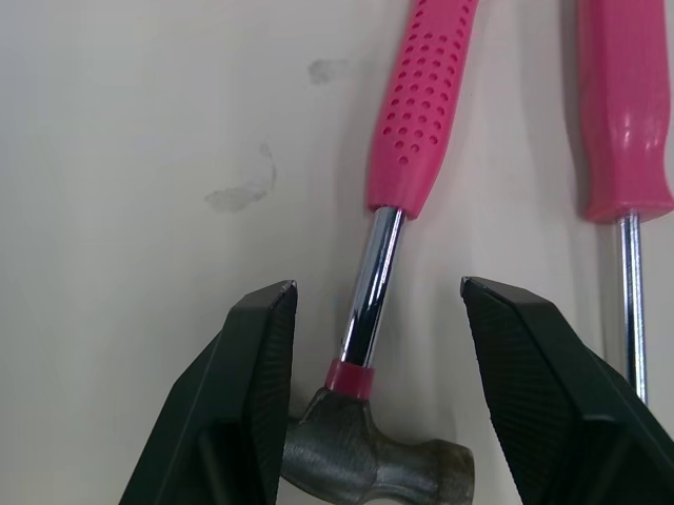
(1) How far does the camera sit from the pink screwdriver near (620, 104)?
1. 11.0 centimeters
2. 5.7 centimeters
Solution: 1
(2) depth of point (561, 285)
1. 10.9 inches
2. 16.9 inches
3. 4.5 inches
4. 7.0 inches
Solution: 3
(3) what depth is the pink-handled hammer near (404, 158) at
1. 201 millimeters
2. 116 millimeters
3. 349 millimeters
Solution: 2
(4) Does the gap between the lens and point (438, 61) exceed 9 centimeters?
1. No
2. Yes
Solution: 2
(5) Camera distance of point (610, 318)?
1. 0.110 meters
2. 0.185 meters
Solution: 1
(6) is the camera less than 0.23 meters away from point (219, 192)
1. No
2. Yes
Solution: 2
